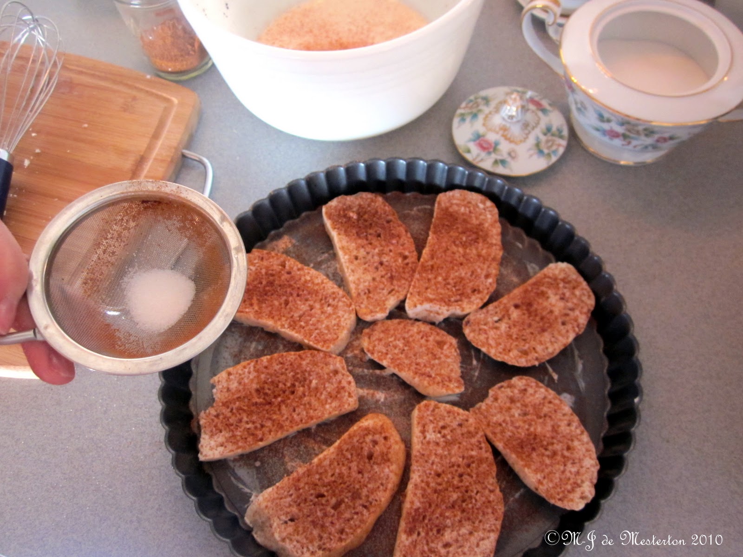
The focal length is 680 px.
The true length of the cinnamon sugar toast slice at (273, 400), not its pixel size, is 8 centimetres.
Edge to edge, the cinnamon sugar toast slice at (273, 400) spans 4 centimetres.
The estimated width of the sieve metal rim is 9 centimetres.
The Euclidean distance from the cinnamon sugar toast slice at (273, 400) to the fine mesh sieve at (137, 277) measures 10 centimetres.
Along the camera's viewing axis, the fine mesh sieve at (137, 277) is 35 centimetres out.
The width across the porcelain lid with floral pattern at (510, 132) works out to 7 centimetres.
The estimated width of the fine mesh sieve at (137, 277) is 10 centimetres.
